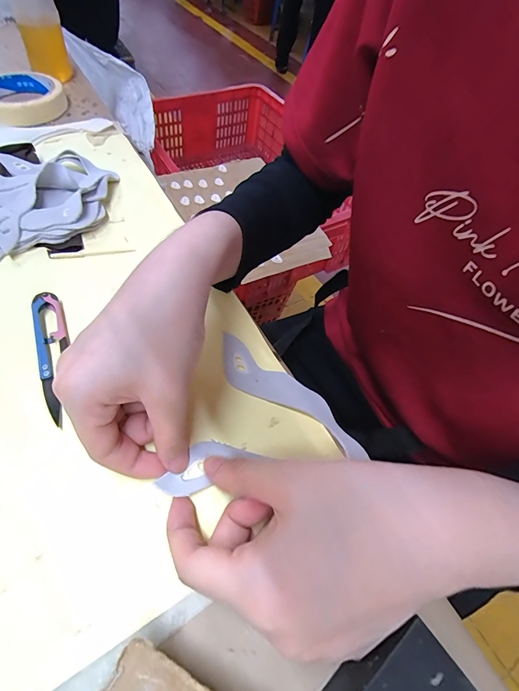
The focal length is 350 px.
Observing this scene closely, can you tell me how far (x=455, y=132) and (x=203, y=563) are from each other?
0.26 m

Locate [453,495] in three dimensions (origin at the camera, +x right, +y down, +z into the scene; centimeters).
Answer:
(7.7, 5.9, 15.3)

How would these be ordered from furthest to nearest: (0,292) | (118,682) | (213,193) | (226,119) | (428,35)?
(226,119), (213,193), (0,292), (428,35), (118,682)

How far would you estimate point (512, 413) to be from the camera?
0.764 ft

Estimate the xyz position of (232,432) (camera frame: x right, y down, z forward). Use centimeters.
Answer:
(-1.8, 5.4, 23.0)

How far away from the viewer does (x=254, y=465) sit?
0.622 feet

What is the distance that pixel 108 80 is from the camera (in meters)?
0.63

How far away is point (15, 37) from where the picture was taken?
0.51 meters

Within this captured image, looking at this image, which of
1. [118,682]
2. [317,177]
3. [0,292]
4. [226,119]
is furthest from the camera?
[226,119]

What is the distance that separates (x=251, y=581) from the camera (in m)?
0.15

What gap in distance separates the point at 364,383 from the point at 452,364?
12.6cm

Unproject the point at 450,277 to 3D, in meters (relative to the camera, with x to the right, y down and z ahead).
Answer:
(0.131, -0.048, 0.245)

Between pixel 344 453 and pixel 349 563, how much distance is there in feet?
0.31

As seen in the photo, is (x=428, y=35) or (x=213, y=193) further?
(x=213, y=193)

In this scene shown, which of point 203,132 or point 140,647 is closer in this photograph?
point 140,647

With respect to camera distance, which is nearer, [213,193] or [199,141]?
[213,193]

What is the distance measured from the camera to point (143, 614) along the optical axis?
0.589 feet

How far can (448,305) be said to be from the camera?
0.833 ft

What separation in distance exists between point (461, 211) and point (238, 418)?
0.19 meters

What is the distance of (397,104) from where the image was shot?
0.676 feet

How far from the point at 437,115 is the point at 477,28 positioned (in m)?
0.04

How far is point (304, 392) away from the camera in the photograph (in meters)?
0.25

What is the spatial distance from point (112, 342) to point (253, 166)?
2.232ft
